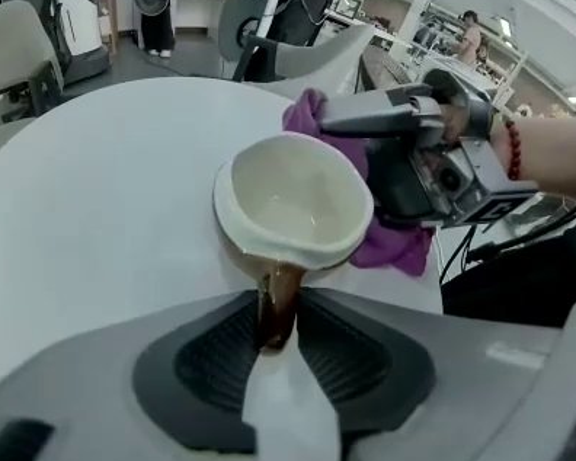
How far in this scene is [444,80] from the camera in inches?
5.51

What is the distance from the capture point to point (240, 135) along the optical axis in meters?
0.222

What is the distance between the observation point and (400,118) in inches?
5.54

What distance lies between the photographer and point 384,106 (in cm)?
14.1

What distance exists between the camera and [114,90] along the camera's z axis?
199mm

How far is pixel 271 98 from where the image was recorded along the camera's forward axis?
271 mm

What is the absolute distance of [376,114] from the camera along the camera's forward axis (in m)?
0.142
